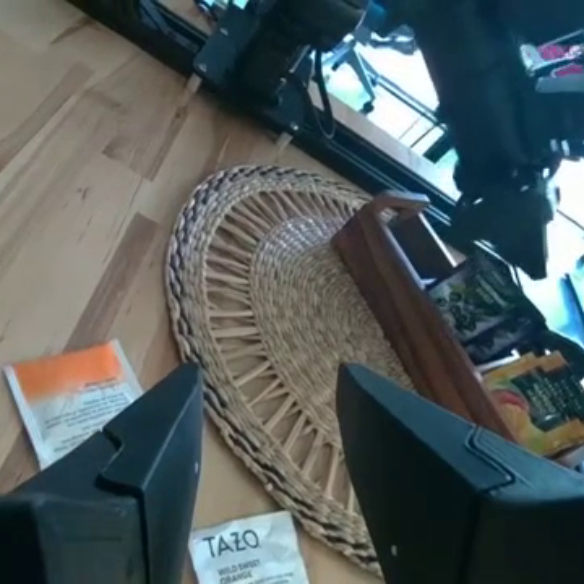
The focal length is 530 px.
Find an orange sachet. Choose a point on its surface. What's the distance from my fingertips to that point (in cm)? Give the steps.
Where the fingertips would meet: pixel (279, 384), depth ≈ 10.9 cm
Orange sachet: pixel (77, 395), depth ≈ 27.0 cm
Ahead = object depth − fingertip depth = 27.0 − 10.9 = 16.1 cm
Right of the fingertips ≈ -8.8 cm
Down from the fingertips ≈ 3.3 cm
Distance = √(ahead² + right² + down²) = √(16.1² + (-8.8)² + 3.3²) = 18.6 cm
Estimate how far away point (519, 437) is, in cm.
37.4
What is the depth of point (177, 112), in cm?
48.3
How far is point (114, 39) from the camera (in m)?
0.502
